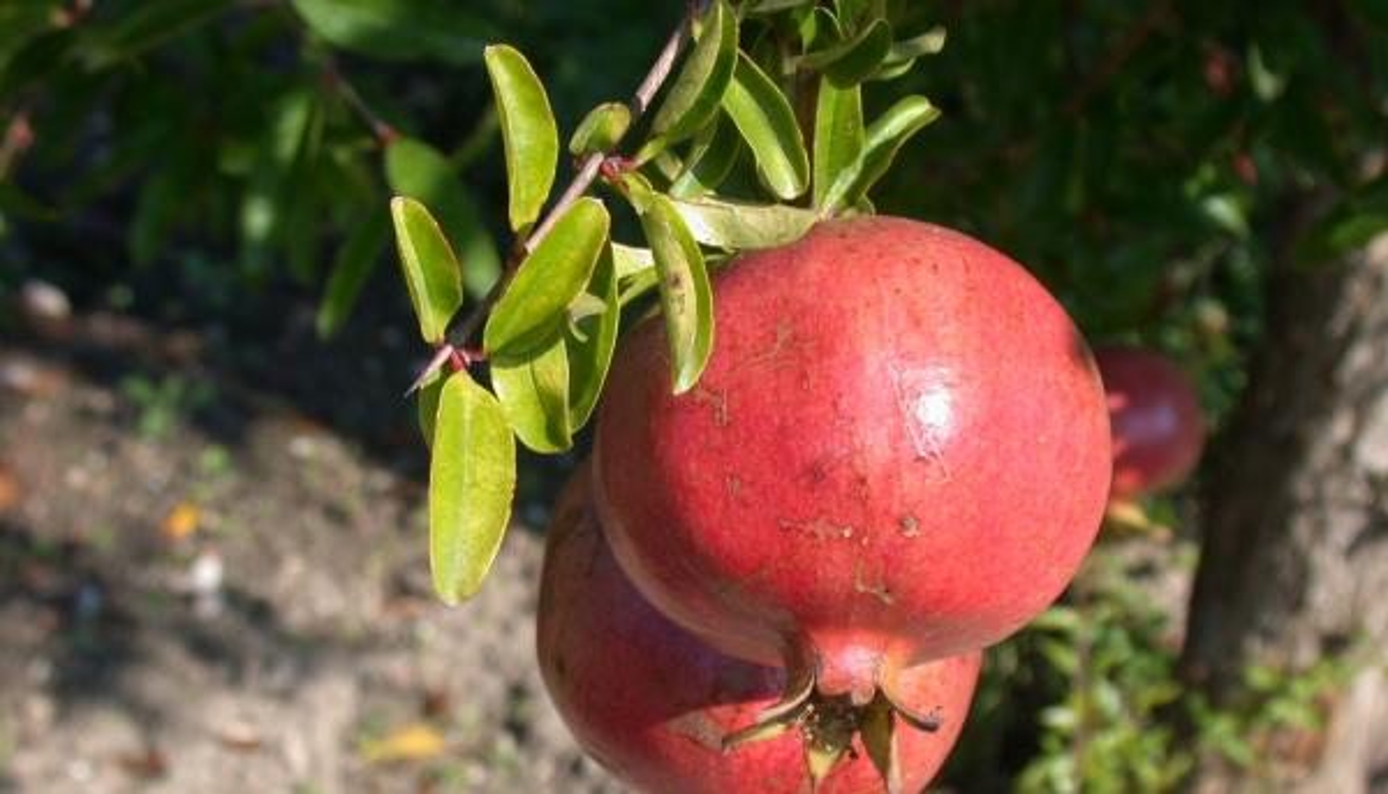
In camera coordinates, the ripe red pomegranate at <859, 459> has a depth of 0.493 m.
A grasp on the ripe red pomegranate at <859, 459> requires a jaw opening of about 0.089 m.
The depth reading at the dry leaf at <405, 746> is 1.531 m.
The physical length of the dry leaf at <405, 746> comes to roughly 0.044 m.
